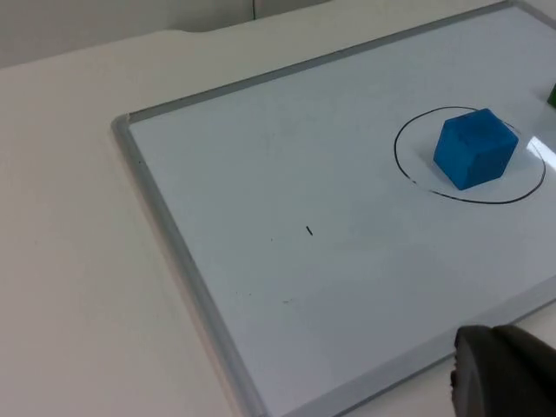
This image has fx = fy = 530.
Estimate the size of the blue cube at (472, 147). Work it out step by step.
Actual span ~ 7.8 cm
Edge pixels: (446, 120), (500, 175)
Apparent span = sqrt((500 - 446)**2 + (175 - 120)**2) = 77 px
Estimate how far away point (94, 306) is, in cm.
43.9
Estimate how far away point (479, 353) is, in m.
0.102
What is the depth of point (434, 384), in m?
0.393
